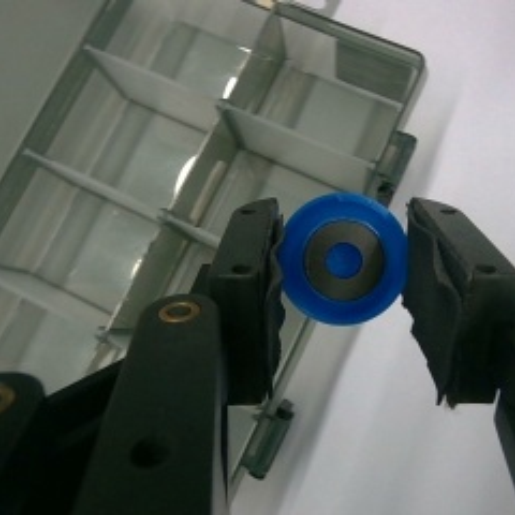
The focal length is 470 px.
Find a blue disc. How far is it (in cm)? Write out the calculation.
Position in the image: (342, 254)
Edges: (343, 194), (343, 322)
Size in the image = 322 − 194 = 128 px
Physical size ≈ 2.6 cm
Depth = focal length × physical size ÷ size in the image = 470 × 2.6 ÷ 128 = 9.5 cm
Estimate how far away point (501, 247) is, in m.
0.207
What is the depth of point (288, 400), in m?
0.198
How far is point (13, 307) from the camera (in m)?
0.211
